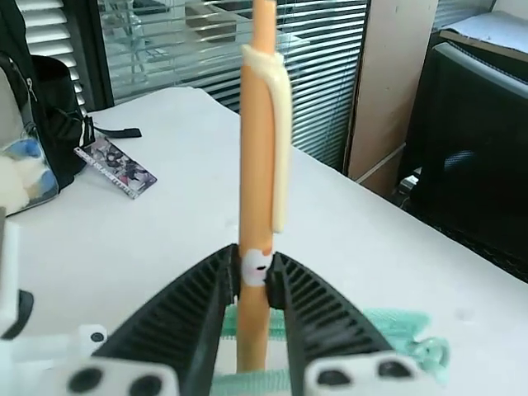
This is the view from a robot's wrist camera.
the printed card at column 115, row 169 size along longest axis:
9.4 centimetres
the printed card at column 115, row 169 depth (from camera):
50.3 centimetres
the orange pen at column 256, row 148-the dark bag at column 41, row 124 closer to camera:
the orange pen
